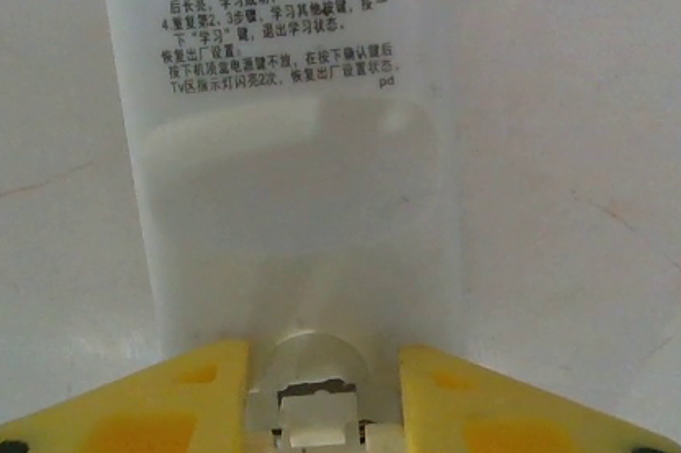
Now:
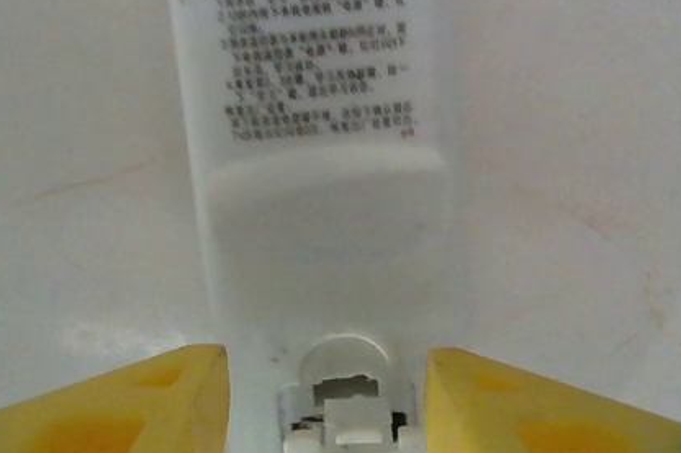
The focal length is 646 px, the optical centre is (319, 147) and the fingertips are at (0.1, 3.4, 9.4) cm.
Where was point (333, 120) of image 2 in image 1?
[294, 66]
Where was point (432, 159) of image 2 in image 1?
[419, 115]
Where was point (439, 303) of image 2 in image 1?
[430, 294]
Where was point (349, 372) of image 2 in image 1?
[321, 375]
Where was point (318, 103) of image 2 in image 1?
[275, 46]
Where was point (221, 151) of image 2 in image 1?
[158, 106]
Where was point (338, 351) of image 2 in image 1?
[307, 351]
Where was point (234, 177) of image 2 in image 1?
[175, 138]
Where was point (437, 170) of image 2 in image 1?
[425, 129]
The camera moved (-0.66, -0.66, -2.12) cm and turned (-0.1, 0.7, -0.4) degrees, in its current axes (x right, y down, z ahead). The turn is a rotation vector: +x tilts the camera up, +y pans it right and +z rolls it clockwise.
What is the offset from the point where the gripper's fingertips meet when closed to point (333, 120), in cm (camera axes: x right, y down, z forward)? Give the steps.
Match in image 1: (294, 66)
Lens distortion: small
Corrected for the turn = (294, 66) rotated by (0.1, -0.7, 0.4) degrees = (287, 65)
Disparity in y = 65 - 120 = -55 px
Pixels from centre = 65 - 147 = -82 px
Depth = (focal length * move down - pixels from centre * move ahead) / disparity = (646 * (-0.66) - (-82) * (-2.12)) / (-55) = (-426.36 - 173.84) / (-55) = -600.2 / (-55) = 10.9 cm
Right of the camera = (x - centre x) * depth / focal length = (333 - 319) * 10.9 / 646 = 0.2 cm
Down from the camera = (y - centre y) * depth / focal length = (120 - 147) * 10.9 / 646 = -0.5 cm
Offset = (right, down, depth) - fingertips = (0.2, -0.5, 10.9) - (0.1, 3.4, 9.4) = (0.1, -3.9, 1.5) cm
Would the fingertips close on that exact spot? no
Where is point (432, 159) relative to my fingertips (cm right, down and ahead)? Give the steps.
Match in image 1: (419, 115)
Lens distortion: small
Corrected for the turn = (419, 115) rotated by (0.1, -0.7, 0.4) degrees = (411, 115)
Disparity in y = 115 - 159 = -44 px
Pixels from centre = 115 - 147 = -32 px
Depth = (focal length * move down - pixels from centre * move ahead) / disparity = (646 * (-0.66) - (-32) * (-2.12)) / (-44) = (-426.36 - 67.84) / (-44) = -494.2 / (-44) = 11.2 cm
Right of the camera = (x - centre x) * depth / focal length = (432 - 319) * 11.2 / 646 = 2.0 cm
Down from the camera = (y - centre y) * depth / focal length = (159 - 147) * 11.2 / 646 = 0.2 cm
Offset = (right, down, depth) - fingertips = (2.0, 0.2, 11.2) - (0.1, 3.4, 9.4) = (1.9, -3.2, 1.8) cm
Would the fingertips close on that exact spot? no
